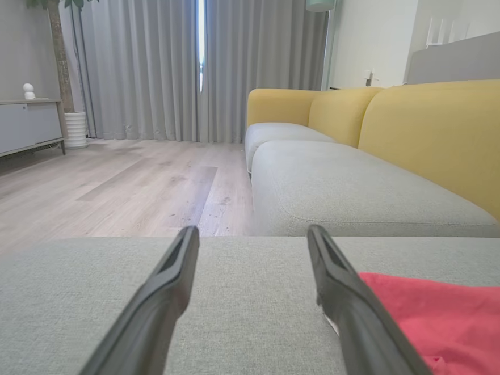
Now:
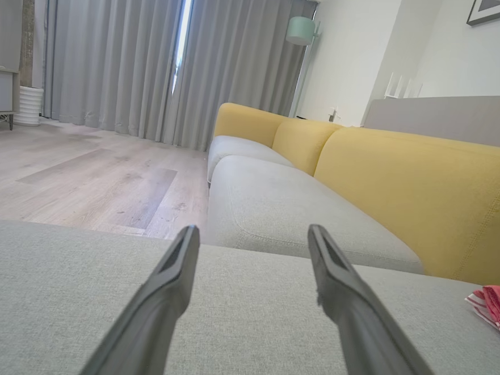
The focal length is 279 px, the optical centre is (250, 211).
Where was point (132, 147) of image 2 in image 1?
[172, 151]
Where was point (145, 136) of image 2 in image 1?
[182, 138]
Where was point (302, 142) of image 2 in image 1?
[340, 114]
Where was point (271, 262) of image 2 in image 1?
hidden
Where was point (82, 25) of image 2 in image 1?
[108, 44]
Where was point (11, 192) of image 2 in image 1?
[73, 211]
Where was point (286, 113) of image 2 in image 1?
[318, 87]
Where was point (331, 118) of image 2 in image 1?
[368, 82]
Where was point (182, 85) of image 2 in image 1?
[209, 82]
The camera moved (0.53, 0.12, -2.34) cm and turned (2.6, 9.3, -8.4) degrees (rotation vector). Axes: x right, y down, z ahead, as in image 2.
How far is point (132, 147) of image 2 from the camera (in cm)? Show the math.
Same point in image 1: (172, 151)
Lens distortion: small
With the camera's turn undone = (172, 151) rotated by (-2.6, -9.3, 8.4) degrees = (131, 146)
Disparity in x = 131 − 132 = -1 px, too small to triangulate
Estimated depth ≈ 278.8 cm
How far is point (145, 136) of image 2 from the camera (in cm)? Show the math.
Same point in image 1: (182, 138)
Lens distortion: small
With the camera's turn undone = (182, 138) rotated by (-2.6, -9.3, 8.4) degrees = (144, 135)
Disparity in x = 144 − 145 = -1 px, too small to triangulate
Estimated depth ≈ 346.5 cm
